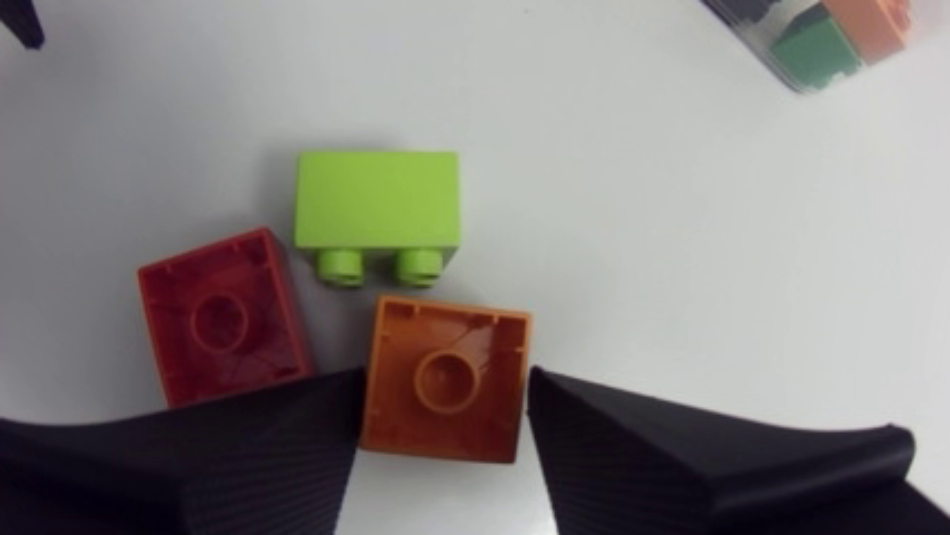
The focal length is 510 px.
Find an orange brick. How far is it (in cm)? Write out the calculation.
Location: (452, 350)
Edge pixels: (370, 372), (521, 388)
Size in the image = sqrt((521 - 370)^2 + (388 - 372)^2) = 152 px
Real size ≈ 3.7 cm
Distance = focal length * real size / size in the image = 510 * 3.7 / 152 = 12.4 cm
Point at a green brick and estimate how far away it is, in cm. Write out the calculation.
Location: (376, 198)
Edge pixels: (296, 218), (459, 218)
Size in the image = 459 - 296 = 163 px
Real size ≈ 3.1 cm
Distance = focal length * real size / size in the image = 510 * 3.1 / 163 = 9.7 cm
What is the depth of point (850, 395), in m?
0.134
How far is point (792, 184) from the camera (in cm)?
14.6
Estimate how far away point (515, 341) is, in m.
0.124
